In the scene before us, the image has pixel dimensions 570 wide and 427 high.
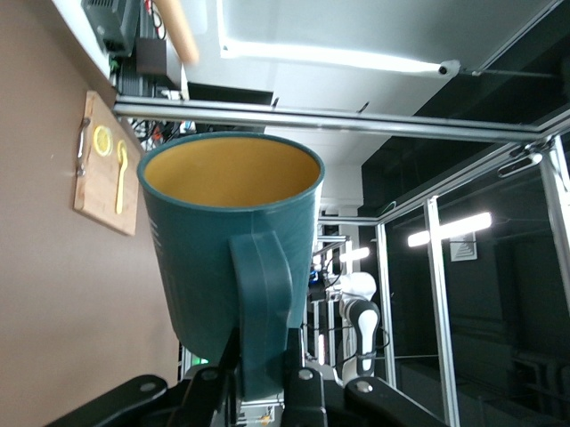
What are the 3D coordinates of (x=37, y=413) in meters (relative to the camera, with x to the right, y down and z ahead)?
(-0.381, 0.300, 0.524)

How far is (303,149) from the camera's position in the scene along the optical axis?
17.3 centimetres

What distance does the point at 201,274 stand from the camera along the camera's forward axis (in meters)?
0.131

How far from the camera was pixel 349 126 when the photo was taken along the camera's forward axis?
2.876 feet

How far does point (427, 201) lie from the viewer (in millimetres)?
1532

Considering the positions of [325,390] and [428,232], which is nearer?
[325,390]

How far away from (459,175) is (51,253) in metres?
1.297

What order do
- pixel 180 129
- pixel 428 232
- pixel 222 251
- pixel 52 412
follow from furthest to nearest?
pixel 428 232 → pixel 180 129 → pixel 52 412 → pixel 222 251

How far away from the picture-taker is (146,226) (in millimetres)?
1149

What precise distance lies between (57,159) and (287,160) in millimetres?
542

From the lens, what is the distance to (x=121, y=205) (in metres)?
0.813

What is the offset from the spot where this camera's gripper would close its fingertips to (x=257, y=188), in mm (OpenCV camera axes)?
(-6, -78, 26)

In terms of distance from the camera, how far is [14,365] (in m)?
0.465

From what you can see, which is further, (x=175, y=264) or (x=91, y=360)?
(x=91, y=360)

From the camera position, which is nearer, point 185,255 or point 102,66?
point 185,255

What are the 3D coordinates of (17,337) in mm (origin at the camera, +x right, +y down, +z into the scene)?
(-370, 165, 469)

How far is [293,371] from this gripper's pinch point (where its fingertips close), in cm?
4.6

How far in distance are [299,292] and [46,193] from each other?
0.544 m

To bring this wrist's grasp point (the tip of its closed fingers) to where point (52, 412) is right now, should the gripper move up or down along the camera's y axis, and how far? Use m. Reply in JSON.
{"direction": "down", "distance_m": 0.258}

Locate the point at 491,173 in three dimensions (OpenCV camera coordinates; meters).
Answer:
(0.700, -0.152, 1.180)

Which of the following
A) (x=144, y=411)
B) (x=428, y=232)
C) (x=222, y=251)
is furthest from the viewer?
(x=428, y=232)

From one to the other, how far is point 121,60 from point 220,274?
87.8cm

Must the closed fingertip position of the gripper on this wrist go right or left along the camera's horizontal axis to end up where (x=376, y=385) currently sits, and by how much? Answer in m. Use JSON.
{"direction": "right", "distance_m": 0.039}

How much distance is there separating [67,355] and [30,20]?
53.8 centimetres

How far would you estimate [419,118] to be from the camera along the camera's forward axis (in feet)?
2.996

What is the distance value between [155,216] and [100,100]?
27.60 inches

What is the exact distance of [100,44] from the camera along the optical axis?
723 millimetres
